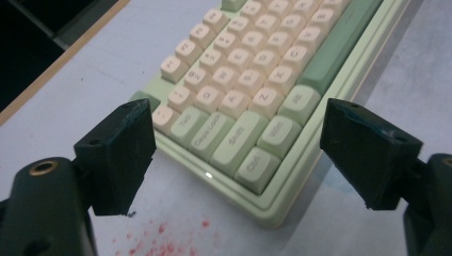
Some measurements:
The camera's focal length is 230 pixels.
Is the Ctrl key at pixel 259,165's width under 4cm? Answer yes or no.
Yes.
